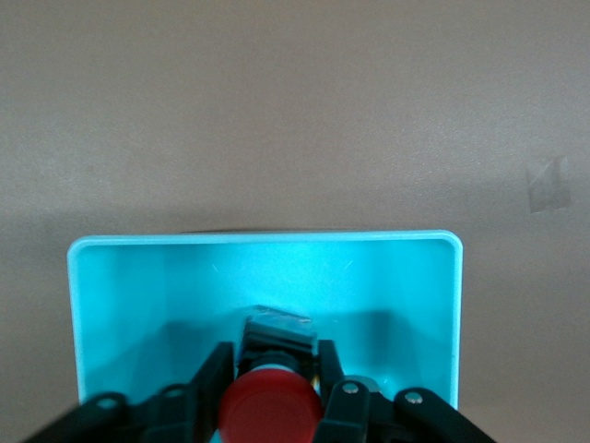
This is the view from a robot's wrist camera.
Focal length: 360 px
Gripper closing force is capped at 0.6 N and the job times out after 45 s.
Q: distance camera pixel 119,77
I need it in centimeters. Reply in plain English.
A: Approximately 19.1 centimeters.
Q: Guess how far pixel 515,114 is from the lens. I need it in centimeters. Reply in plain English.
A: About 19.9 centimeters.
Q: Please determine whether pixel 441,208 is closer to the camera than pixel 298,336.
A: no
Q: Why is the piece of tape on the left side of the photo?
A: The tape-like patch is on the right.
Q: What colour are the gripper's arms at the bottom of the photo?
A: The gripper's arms are black.
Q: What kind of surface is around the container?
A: A plain, smooth greyish-brown surface.
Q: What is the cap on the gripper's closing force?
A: 0.6 N
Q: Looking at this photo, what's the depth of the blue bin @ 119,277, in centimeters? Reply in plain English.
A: About 15.3 centimeters from the camera.
